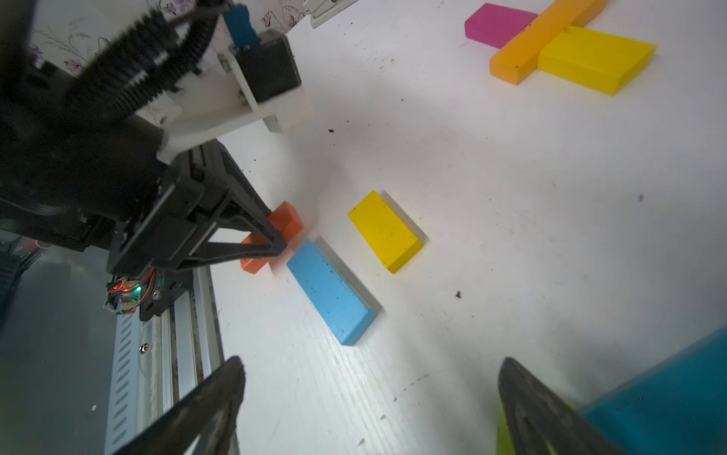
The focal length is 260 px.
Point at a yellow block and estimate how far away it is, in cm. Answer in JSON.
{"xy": [395, 243], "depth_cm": 18.3}
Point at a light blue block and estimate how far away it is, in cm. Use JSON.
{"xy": [347, 315], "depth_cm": 17.6}
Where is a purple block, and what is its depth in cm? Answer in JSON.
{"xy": [493, 25], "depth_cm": 23.6}
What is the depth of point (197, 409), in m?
0.071
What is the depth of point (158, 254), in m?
0.138
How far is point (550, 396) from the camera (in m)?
0.073
